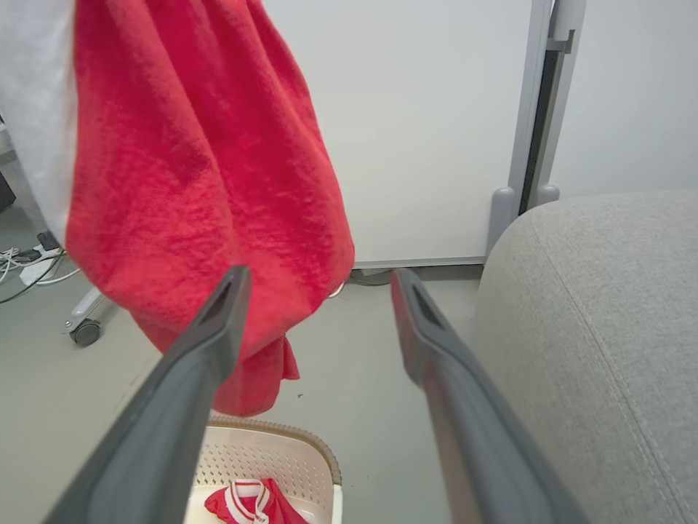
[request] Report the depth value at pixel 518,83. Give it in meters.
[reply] Roughly 0.593 meters
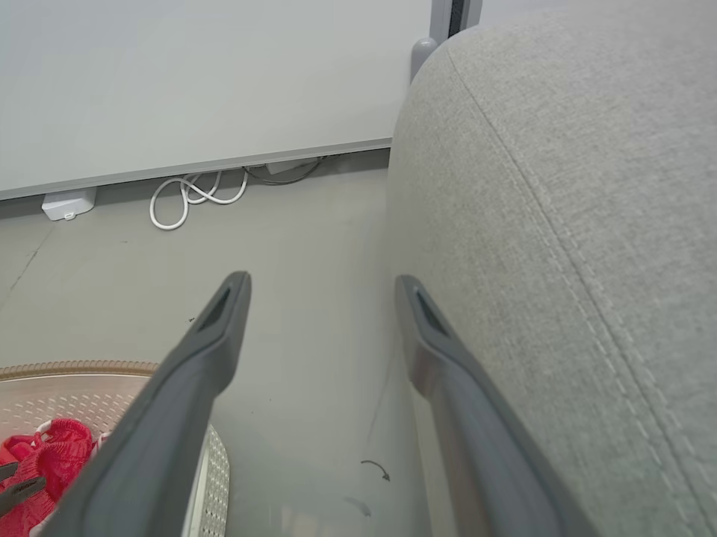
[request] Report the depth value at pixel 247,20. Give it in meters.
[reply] Roughly 0.493 meters
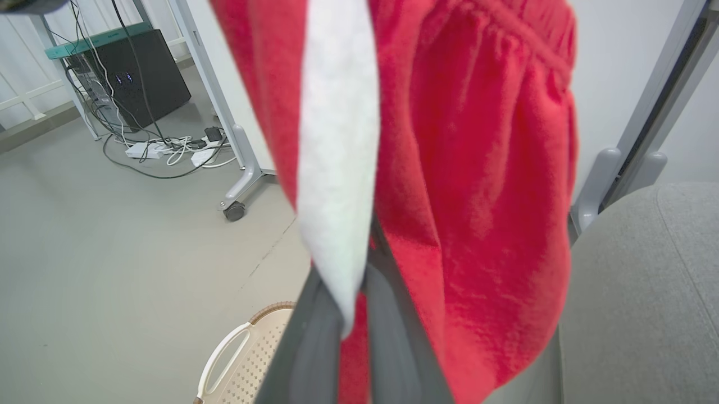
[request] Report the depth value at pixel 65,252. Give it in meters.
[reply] Roughly 0.840 meters
